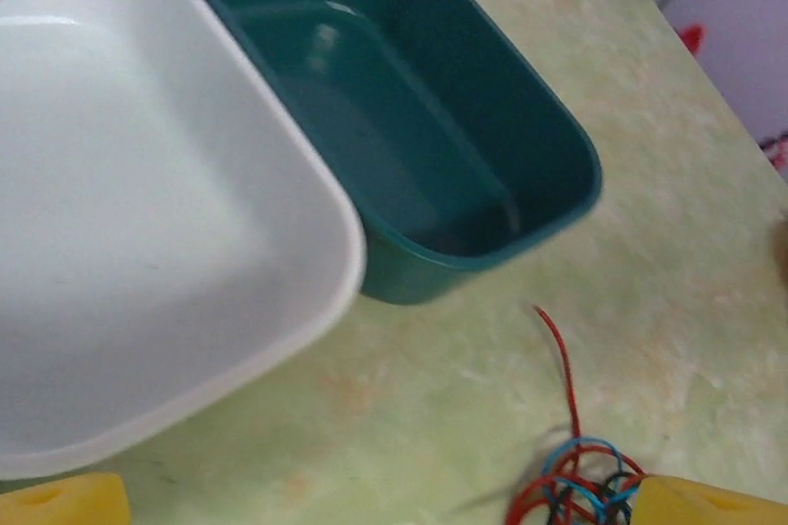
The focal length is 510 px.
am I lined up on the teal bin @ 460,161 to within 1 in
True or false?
False.
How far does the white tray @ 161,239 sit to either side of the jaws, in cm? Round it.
Left 10 cm.
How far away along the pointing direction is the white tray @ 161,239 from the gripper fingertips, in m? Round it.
0.15 m.
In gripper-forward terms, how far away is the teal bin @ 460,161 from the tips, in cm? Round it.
27 cm.
